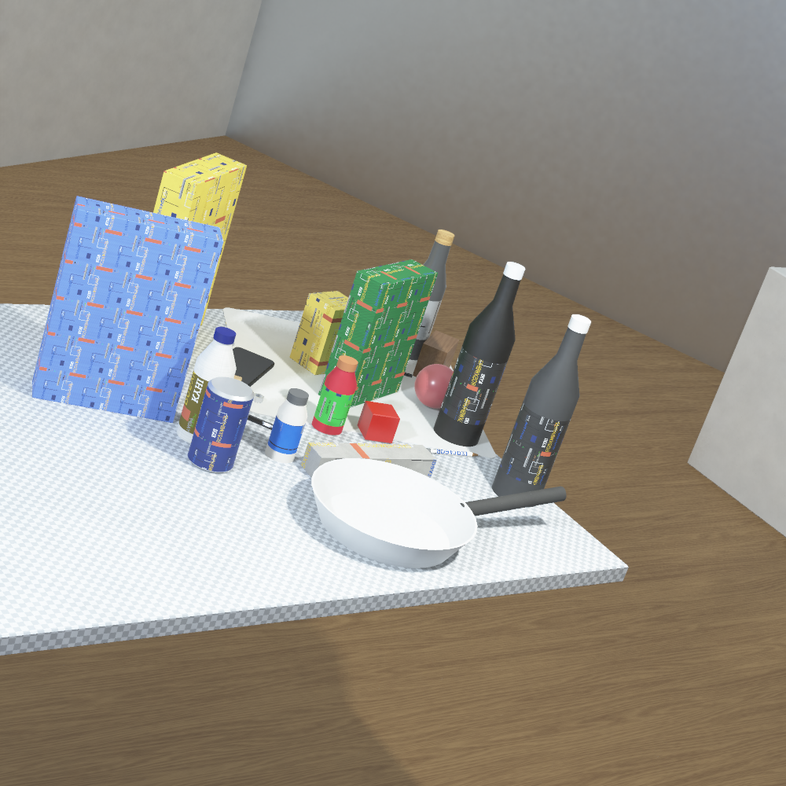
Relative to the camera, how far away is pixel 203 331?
9.014ft

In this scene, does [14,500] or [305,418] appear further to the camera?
[305,418]

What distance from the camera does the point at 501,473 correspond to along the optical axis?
2511mm

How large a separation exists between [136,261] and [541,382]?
0.618 metres

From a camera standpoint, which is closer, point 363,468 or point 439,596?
point 439,596

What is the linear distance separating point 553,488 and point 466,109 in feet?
13.240

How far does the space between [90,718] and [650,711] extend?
4.285 feet

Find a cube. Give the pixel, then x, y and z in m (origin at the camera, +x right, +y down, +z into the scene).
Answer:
[378,422], at (-0.022, 0.045, 2.543)

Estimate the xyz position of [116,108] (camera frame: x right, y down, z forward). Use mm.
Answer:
(-1013, -1042, 6078)

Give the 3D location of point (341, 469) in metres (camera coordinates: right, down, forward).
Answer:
(-0.073, 0.109, 2.359)

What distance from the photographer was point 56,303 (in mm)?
2288

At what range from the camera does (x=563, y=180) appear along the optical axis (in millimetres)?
6146

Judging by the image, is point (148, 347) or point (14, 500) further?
point (148, 347)

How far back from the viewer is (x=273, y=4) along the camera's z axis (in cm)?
657.4

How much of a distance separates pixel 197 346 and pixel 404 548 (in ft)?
2.168

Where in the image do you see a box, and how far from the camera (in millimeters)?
(382,325), 2602 millimeters

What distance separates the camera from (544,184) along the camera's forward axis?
6.187 meters

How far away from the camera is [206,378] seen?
232.7 centimetres

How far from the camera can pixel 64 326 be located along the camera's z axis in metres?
2.306
